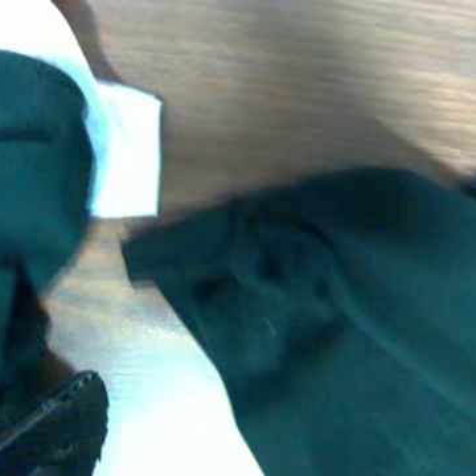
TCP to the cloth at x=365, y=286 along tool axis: 93mm
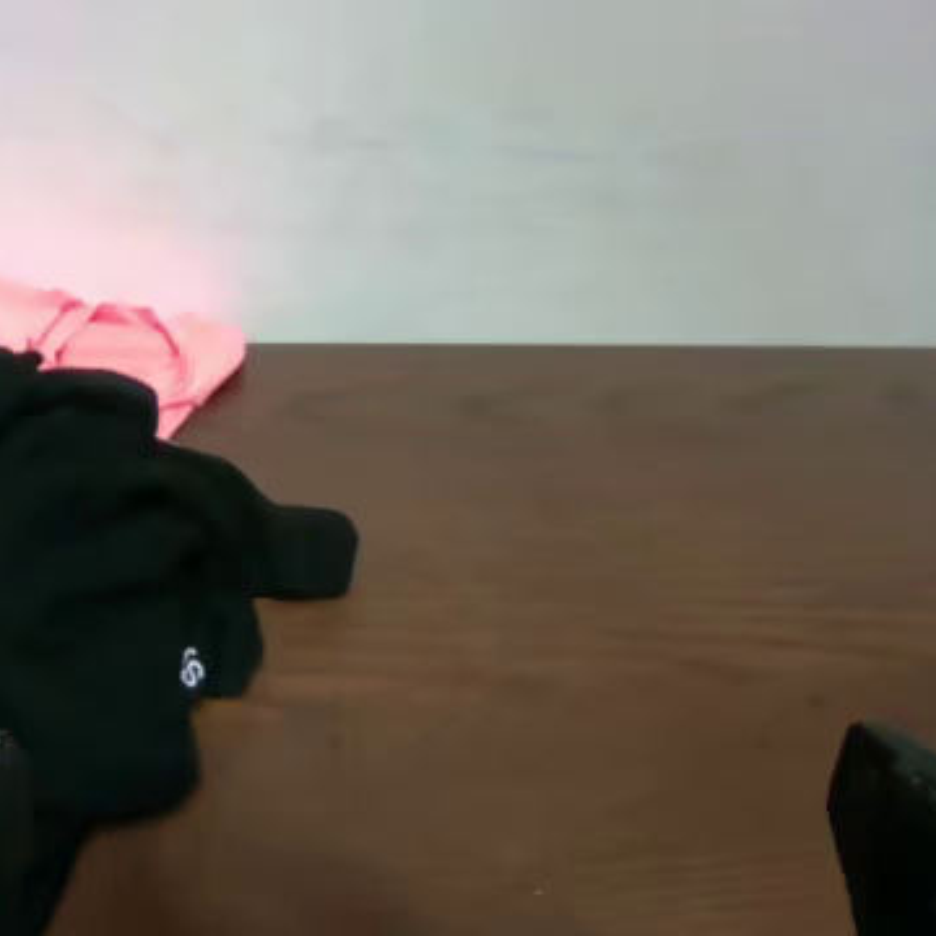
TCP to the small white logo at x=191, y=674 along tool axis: 165mm
